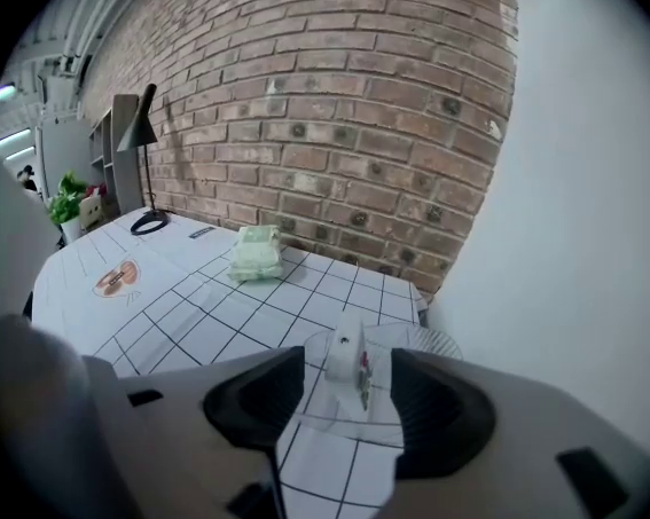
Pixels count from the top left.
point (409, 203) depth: 14.0 inches
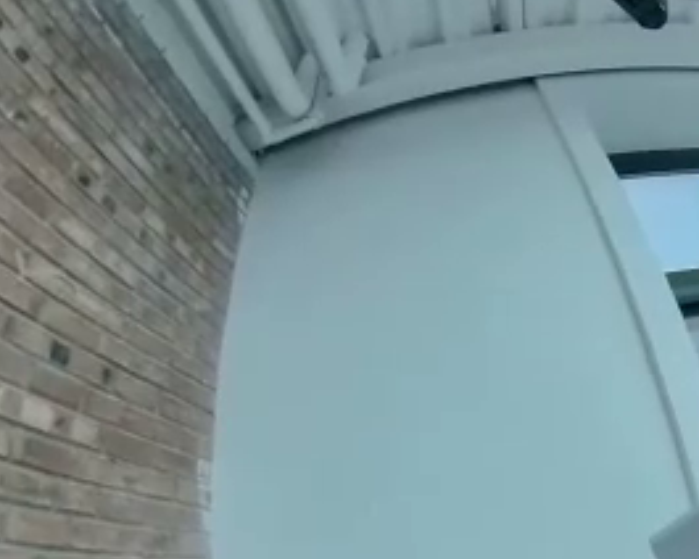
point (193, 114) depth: 53.0 inches
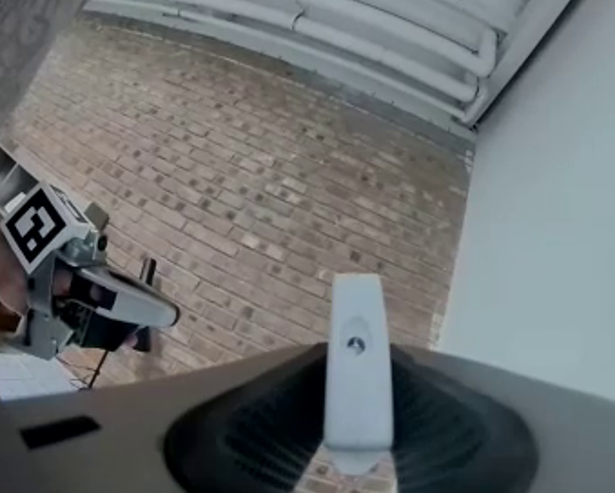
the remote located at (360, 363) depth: 3.4 inches
